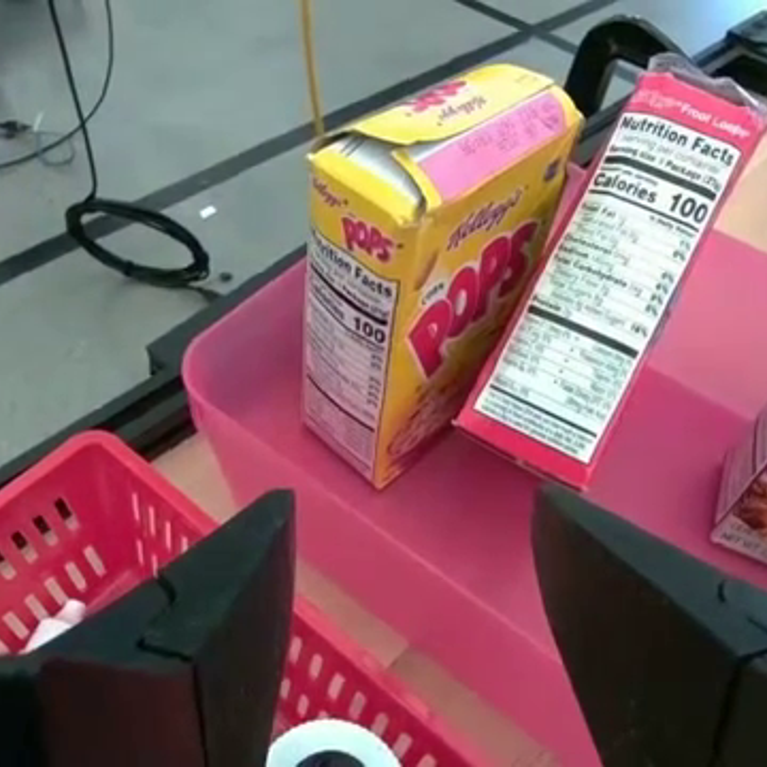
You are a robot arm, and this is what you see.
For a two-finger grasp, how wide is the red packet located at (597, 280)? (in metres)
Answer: About 0.036 m.
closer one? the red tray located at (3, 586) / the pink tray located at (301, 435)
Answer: The red tray is in front.
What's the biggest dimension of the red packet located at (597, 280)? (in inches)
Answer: I'd put the red packet located at (597, 280) at 4.8 in.
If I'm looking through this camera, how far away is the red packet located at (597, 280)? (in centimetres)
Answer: Around 19.4 cm.
